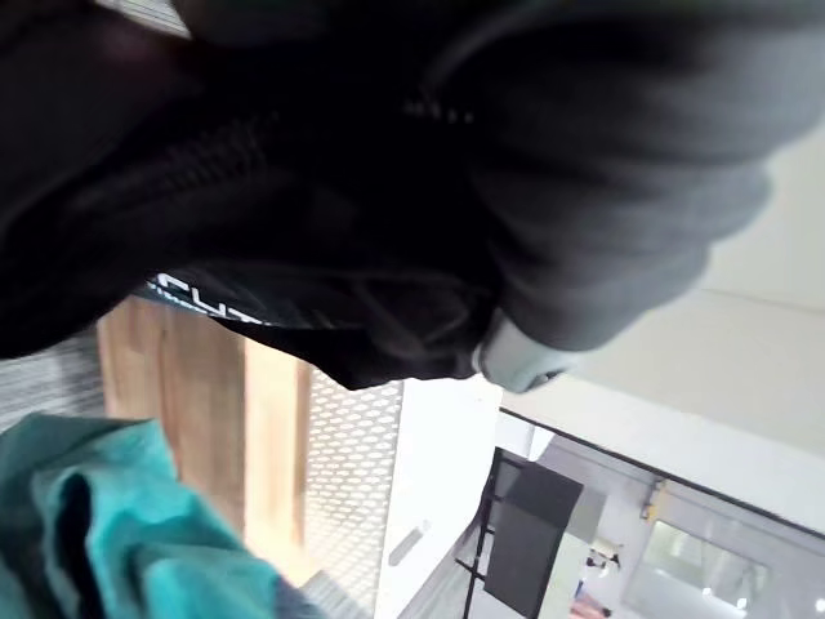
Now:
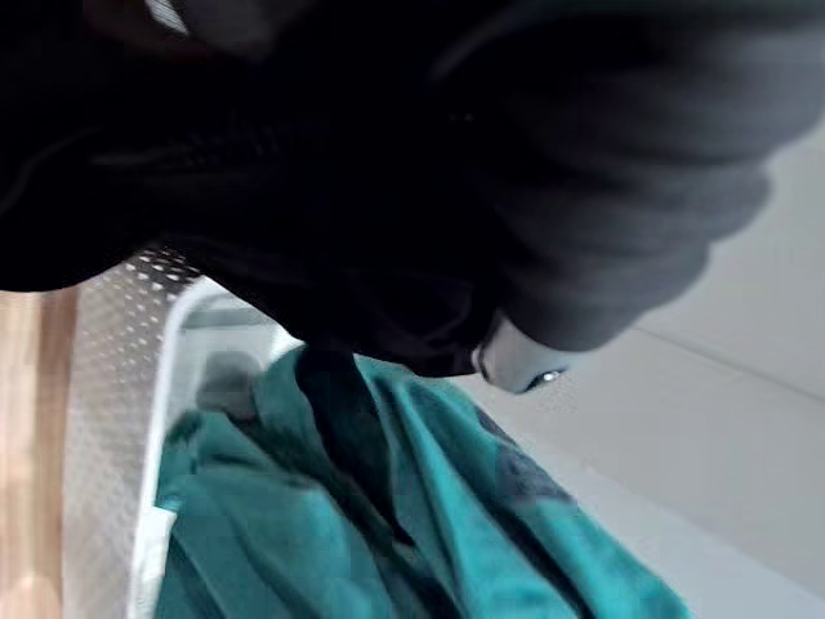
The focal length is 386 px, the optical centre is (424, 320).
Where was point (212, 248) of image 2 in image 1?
on the gripper
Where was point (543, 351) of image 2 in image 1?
on the gripper
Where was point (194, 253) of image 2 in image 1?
on the gripper
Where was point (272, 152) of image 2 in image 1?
on the gripper
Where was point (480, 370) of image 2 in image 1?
on the gripper
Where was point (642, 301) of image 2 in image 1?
on the gripper
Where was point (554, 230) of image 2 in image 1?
on the gripper
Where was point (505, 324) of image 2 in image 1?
on the gripper
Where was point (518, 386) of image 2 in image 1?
on the gripper
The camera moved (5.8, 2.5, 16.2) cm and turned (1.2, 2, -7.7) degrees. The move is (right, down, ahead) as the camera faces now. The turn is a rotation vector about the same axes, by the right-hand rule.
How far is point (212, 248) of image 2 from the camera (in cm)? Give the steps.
In image 1: it moves with the camera, so can't triangulate
Depth ≈ 9.9 cm
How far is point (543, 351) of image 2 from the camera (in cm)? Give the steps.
In image 1: it moves with the camera, so can't triangulate
Depth ≈ 7.8 cm
